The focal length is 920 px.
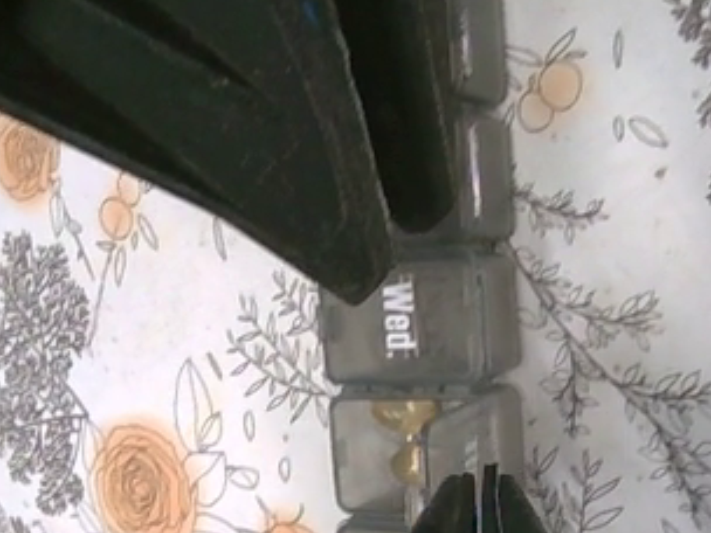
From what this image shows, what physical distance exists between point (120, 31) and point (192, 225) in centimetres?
11.4

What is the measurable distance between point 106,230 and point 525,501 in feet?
0.590

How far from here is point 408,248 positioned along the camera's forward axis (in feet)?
0.623

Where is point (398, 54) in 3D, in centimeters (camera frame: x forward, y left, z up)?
(16.4, -0.8, 3.6)

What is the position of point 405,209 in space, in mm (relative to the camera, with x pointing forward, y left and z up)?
(179, -10, 11)

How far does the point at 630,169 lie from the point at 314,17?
0.081m

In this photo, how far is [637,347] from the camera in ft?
0.602

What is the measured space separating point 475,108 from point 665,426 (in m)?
0.075

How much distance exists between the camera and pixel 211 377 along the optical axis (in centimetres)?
25.1

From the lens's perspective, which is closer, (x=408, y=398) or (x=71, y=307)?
(x=408, y=398)

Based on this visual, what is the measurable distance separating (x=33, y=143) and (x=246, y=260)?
3.37 inches

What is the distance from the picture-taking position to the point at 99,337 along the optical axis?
27.5 centimetres

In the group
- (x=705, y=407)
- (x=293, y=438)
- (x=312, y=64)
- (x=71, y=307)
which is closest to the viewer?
(x=312, y=64)

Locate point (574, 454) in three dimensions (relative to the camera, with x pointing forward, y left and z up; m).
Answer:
(0.192, -0.047, -0.040)

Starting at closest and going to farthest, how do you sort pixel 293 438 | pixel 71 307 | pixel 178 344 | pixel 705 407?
pixel 705 407, pixel 293 438, pixel 178 344, pixel 71 307

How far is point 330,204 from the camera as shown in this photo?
148 millimetres

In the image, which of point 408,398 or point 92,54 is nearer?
point 92,54

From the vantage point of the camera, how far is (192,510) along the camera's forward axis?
25.7cm

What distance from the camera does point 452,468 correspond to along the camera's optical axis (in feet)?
0.594

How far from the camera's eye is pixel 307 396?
233 millimetres

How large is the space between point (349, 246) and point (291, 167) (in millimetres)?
16

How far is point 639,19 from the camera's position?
18.3cm

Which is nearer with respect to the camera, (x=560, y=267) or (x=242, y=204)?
(x=242, y=204)
